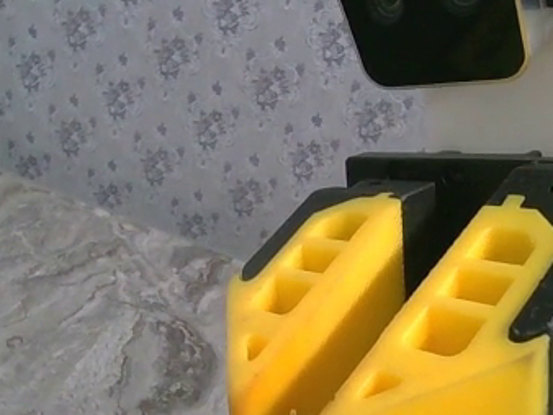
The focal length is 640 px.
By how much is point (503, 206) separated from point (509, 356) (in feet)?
0.139

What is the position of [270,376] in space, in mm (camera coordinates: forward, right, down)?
(110, -1, 30)

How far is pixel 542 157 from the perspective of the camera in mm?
155

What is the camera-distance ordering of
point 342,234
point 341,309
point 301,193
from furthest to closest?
1. point 301,193
2. point 342,234
3. point 341,309

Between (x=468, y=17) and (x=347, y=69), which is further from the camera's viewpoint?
(x=347, y=69)

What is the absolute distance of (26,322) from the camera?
0.521 m

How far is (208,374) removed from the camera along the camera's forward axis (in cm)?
51.2

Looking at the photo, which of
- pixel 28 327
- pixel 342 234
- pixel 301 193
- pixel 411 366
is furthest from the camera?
pixel 301 193

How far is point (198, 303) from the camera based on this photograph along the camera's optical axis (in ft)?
1.955

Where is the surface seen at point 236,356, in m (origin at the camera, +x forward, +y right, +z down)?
(0.116, -0.007, 0.027)

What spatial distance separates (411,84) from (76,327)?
44.4 cm

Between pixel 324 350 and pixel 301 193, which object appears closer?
pixel 324 350

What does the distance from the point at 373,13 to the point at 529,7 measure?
33 mm

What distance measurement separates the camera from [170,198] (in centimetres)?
78.6

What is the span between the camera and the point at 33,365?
0.479 m

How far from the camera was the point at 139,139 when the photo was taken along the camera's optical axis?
0.771m

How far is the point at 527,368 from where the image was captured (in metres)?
0.093

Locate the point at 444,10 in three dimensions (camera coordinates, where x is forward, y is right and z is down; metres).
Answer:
(0.140, 0.035, -0.041)

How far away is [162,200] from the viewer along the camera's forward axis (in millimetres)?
790

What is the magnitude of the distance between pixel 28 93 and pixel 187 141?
0.213 metres

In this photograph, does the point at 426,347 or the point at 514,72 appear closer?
the point at 426,347

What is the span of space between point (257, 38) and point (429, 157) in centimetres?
55.3

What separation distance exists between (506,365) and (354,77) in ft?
1.958
